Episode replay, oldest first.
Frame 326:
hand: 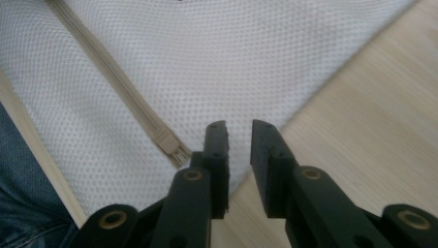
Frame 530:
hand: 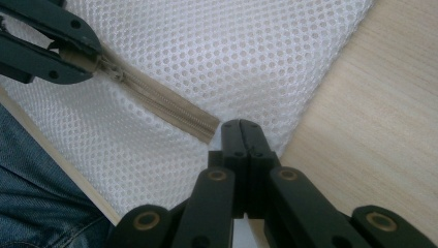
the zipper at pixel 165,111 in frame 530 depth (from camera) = 11.8 cm
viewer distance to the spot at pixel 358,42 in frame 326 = 15.0 cm
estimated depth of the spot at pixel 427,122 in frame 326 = 13.4 cm
